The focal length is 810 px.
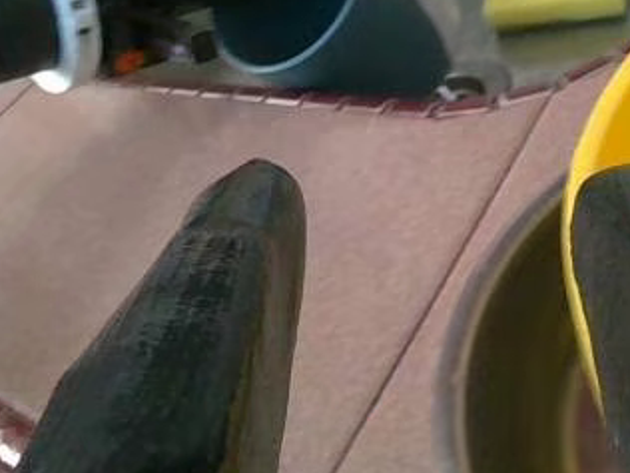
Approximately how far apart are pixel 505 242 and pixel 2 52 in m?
0.19

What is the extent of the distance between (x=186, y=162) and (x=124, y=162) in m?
0.04

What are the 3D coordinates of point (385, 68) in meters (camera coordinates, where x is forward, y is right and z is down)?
(0.324, 0.029, -0.069)

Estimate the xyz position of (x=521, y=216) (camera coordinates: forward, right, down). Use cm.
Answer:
(18.5, 4.8, -0.5)

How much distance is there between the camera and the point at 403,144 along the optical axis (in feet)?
0.87

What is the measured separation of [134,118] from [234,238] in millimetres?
292

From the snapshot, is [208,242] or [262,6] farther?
[262,6]

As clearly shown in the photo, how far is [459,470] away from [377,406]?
5.3 cm

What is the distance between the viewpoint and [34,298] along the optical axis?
0.30 m

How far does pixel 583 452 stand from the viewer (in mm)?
163

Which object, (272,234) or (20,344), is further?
(20,344)

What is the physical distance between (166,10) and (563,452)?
9.00 inches

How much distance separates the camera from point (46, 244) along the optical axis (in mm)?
321

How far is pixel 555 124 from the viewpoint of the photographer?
0.24 meters

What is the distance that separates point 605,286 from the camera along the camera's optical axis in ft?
0.30

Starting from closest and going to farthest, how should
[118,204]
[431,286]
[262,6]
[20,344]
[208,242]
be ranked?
[208,242]
[431,286]
[20,344]
[118,204]
[262,6]

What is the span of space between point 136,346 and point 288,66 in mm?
258

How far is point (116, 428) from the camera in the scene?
61 mm

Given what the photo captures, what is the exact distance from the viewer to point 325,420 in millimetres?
210

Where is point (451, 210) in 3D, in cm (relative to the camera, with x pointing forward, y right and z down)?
(23.7, 4.1, -0.8)

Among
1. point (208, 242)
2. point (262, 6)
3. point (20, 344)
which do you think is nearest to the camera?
point (208, 242)

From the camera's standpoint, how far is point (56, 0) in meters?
0.28

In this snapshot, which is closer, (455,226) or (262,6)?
(455,226)
